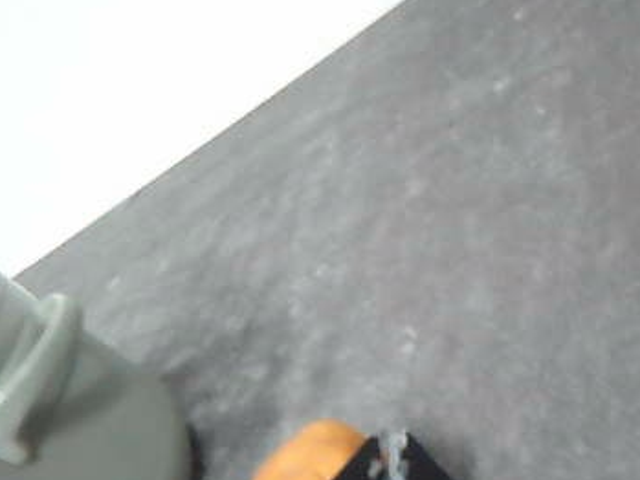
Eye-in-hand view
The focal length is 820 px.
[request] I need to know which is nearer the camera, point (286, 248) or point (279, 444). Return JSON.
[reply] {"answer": "point (279, 444)"}
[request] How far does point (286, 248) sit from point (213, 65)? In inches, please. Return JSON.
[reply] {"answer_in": 13.6}
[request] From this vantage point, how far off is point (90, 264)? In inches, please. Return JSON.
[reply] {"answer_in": 33.8}
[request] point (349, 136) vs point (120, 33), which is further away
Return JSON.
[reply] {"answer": "point (120, 33)"}
